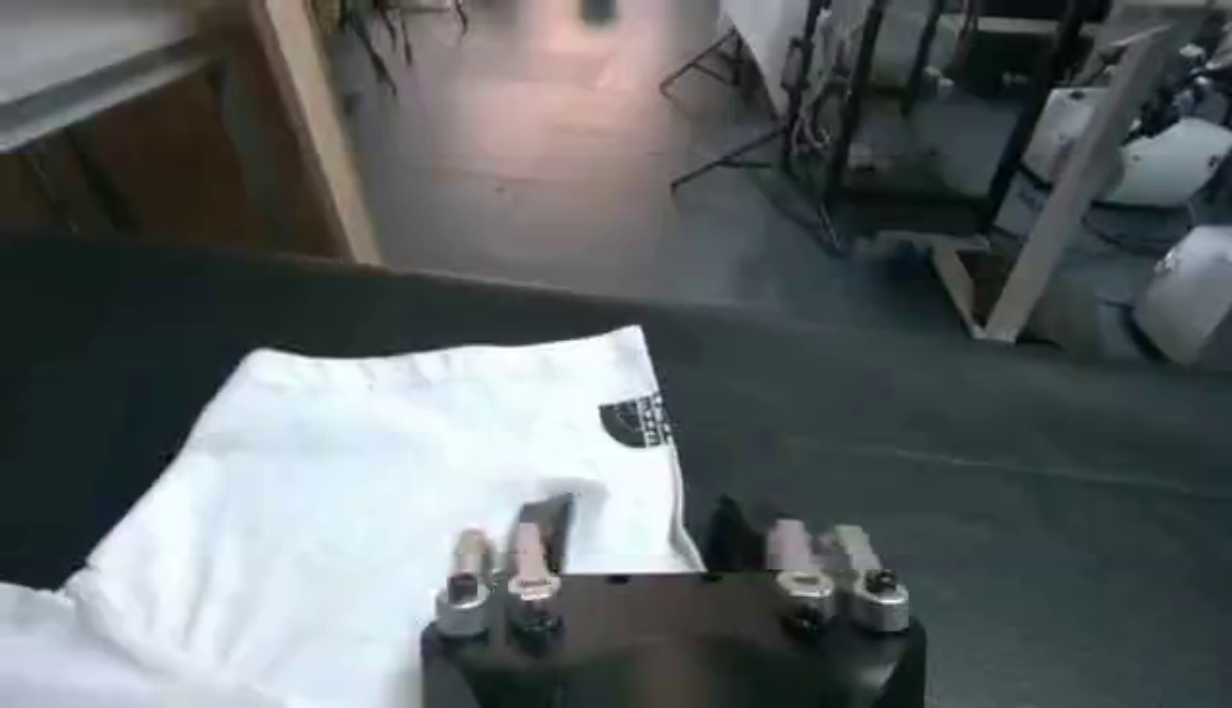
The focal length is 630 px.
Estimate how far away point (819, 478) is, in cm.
22.1
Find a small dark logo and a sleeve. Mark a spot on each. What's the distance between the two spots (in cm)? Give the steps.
Small dark logo: at (634, 422), depth: about 23.6 cm
Sleeve: at (424, 462), depth: about 21.9 cm
Difference across the image: about 7.5 cm
Depth difference = 23.6 - 21.9 = 1.7 cm
Total distance = sqrt(difference across the image^2 + depth difference^2) = sqrt(7.5^2 + 1.7^2) = 7.7 cm
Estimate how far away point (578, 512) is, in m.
0.202
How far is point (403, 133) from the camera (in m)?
2.376
